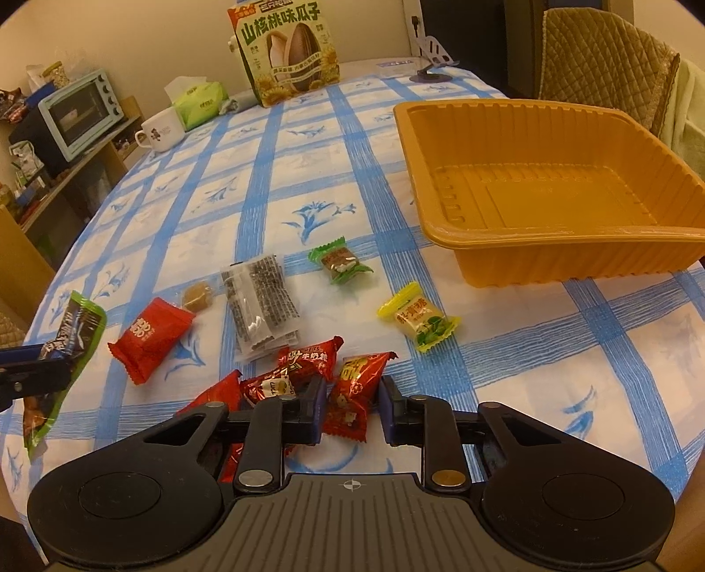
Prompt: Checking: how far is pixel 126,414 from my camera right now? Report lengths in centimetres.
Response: Its depth is about 19.2 centimetres.

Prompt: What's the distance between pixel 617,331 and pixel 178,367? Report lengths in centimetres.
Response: Around 30.0 centimetres, point to point.

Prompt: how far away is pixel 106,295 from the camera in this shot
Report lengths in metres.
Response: I'd estimate 0.291 metres.

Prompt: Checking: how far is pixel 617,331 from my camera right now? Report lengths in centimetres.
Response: It's roughly 16.1 centimetres from the lens.

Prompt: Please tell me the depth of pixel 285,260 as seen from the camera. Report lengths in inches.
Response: The depth is 10.1 inches.

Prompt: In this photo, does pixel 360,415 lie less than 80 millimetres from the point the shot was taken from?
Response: No.

